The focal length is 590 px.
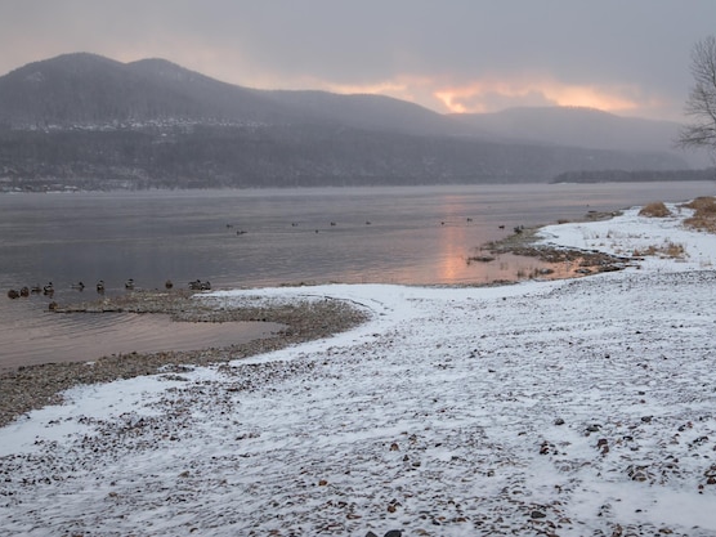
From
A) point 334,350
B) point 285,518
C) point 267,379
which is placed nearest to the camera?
point 285,518

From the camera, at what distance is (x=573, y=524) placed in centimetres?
614

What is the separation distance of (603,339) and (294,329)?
498 inches

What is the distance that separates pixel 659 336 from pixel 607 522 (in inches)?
388

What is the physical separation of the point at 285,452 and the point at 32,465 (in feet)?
14.6

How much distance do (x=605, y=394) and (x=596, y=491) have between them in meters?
3.80

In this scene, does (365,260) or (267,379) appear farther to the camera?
(365,260)

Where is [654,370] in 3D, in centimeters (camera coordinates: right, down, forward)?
(588, 202, 1154)

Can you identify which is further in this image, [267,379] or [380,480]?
[267,379]

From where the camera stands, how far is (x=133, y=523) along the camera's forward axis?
7548 millimetres

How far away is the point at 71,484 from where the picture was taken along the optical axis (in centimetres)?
936

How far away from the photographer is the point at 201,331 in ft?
81.3

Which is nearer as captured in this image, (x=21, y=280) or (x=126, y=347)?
(x=126, y=347)

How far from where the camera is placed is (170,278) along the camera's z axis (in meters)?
41.5

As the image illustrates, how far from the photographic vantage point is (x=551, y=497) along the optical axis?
680 cm

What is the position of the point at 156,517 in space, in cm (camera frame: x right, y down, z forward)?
(-259, 320, 768)

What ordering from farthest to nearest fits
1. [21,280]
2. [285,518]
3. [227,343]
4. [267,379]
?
1. [21,280]
2. [227,343]
3. [267,379]
4. [285,518]

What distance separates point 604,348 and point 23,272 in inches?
1731

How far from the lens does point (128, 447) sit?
10.9 m

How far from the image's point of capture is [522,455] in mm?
8141

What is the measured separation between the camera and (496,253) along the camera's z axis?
156ft

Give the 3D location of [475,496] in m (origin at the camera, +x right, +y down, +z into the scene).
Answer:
(1.41, 2.73, 7.04)

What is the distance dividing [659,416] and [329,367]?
891cm
